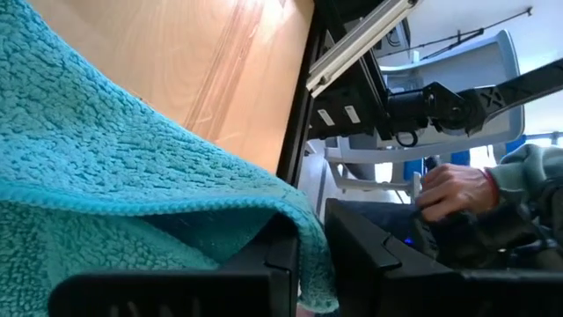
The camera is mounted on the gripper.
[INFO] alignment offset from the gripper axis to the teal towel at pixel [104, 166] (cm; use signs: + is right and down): (-6.9, -2.2)
